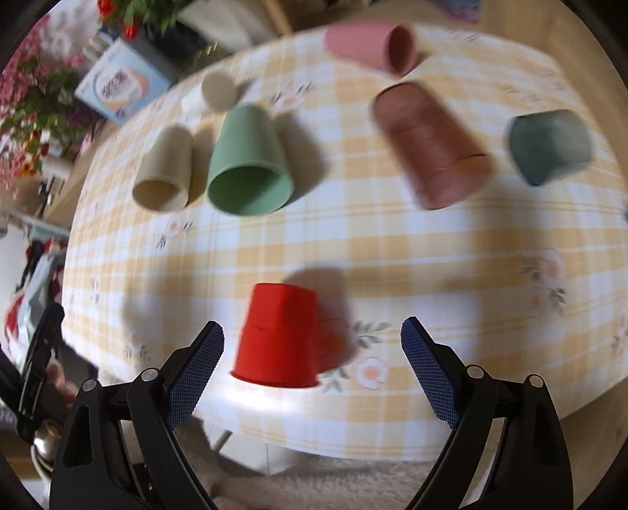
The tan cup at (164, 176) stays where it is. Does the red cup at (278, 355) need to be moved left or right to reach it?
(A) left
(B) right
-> (A)
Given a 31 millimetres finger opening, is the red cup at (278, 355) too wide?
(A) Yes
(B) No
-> (A)
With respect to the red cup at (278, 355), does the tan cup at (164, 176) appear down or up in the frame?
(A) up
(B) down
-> (A)
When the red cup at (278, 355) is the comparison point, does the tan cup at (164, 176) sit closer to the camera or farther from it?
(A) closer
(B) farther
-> (B)
